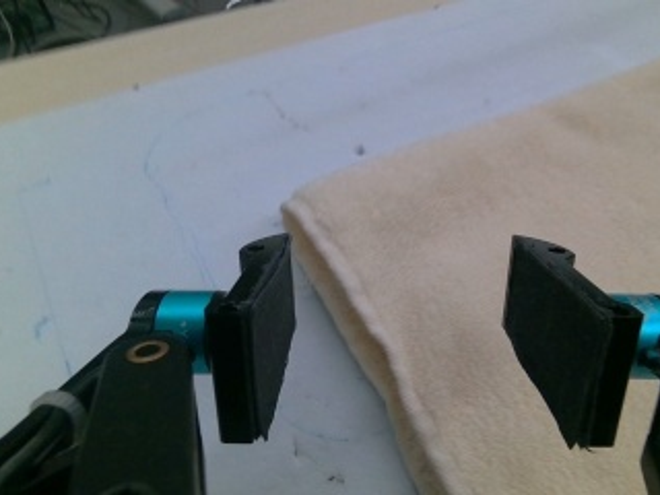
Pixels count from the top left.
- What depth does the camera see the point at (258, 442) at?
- About 0.145 m.
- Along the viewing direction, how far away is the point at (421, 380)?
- About 0.158 m.
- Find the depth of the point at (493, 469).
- About 0.142 m.
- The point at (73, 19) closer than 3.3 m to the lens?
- Yes.
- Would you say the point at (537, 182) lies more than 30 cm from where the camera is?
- No.
